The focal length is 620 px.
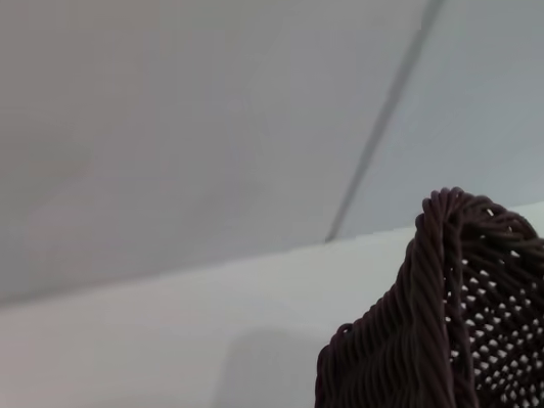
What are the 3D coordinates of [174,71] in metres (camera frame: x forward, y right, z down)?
(0.351, -0.054, -0.074)

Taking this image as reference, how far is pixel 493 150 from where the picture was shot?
551 mm

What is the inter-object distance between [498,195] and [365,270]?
0.18 m

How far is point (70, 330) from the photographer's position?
1.408 ft

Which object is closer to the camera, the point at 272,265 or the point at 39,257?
the point at 39,257

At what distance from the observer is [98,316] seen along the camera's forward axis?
44.1 cm

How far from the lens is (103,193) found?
1.299 ft

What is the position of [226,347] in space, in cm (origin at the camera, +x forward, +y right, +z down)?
(44.3, -3.2, 10.2)

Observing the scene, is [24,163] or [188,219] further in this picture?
[188,219]

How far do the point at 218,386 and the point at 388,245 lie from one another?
21.5cm

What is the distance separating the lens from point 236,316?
1.527 feet

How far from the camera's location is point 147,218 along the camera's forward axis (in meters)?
0.43

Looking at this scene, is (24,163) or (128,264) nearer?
(24,163)

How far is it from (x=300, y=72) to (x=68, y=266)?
205 millimetres

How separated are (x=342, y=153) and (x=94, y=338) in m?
0.22

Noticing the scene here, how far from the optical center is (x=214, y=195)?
438 millimetres

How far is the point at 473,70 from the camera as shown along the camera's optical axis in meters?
0.46

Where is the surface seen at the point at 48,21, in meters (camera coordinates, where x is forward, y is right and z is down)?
(0.304, -0.107, -0.087)

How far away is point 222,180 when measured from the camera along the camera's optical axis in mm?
430

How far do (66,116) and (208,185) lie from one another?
114 mm

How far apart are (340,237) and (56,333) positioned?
0.804 feet
